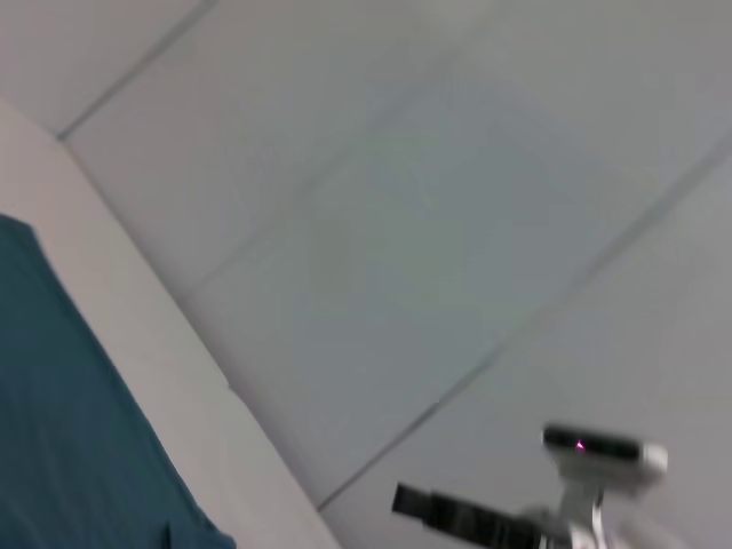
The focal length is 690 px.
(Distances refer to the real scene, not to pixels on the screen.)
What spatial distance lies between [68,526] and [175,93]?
931 mm

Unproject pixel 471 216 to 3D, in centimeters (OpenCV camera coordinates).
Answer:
(16.5, -9.1, 101.4)

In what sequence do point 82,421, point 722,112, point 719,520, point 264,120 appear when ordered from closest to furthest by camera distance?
point 82,421
point 719,520
point 722,112
point 264,120

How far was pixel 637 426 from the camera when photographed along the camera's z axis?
0.87m

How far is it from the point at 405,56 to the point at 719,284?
57.6 cm

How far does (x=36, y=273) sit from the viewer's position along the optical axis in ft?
2.18

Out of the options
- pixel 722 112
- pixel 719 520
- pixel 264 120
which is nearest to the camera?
pixel 719 520

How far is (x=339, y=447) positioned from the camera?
3.167 ft

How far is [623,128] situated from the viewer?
99.4 centimetres

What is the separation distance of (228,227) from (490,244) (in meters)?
0.41

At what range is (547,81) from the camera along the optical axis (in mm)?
1046

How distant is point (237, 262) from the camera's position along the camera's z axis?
1091 millimetres

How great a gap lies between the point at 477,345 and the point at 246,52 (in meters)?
0.65

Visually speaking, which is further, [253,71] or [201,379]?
[253,71]

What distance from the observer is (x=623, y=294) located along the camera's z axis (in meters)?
0.93

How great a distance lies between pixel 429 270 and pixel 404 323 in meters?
0.09

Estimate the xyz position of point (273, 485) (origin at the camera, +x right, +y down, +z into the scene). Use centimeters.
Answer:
(-10.3, 25.2, 85.3)

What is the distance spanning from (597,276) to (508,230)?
0.14 metres

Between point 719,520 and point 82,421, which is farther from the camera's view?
point 719,520

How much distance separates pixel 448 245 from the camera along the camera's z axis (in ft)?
3.31

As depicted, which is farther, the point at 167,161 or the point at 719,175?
the point at 167,161

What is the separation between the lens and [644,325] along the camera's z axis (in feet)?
2.97

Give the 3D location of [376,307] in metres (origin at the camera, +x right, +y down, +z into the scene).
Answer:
(0.027, 0.041, 1.011)
